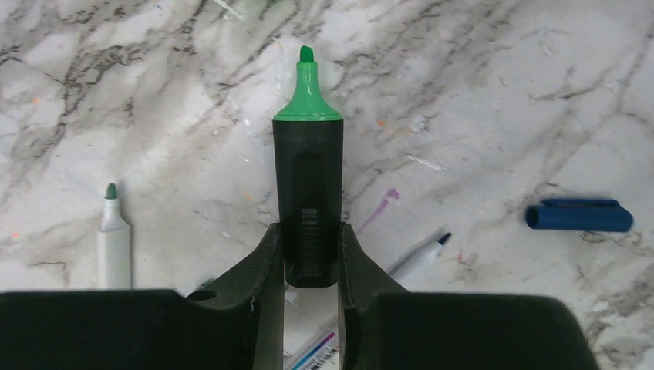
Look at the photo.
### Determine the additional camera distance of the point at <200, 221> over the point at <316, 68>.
2.7 centimetres.

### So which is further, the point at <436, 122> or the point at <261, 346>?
The point at <436, 122>.

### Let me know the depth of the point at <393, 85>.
13.7 centimetres.

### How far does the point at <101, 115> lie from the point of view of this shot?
13.9 centimetres.

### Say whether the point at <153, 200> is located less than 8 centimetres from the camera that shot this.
Nope.

